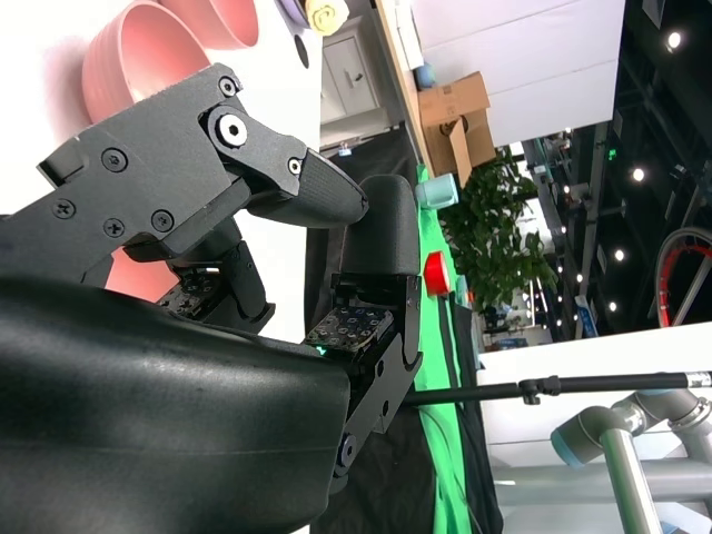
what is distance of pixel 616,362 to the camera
349.1cm.

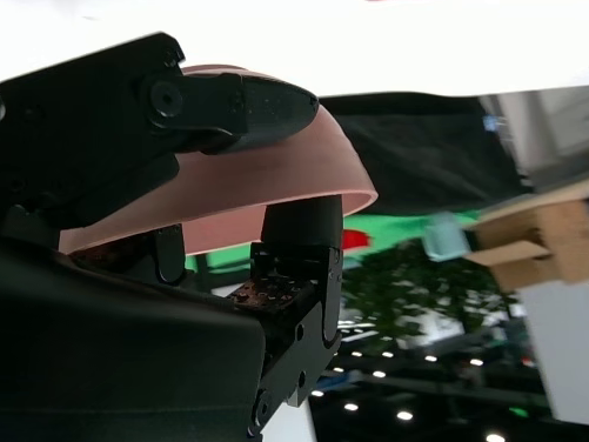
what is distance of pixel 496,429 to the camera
419.5cm.

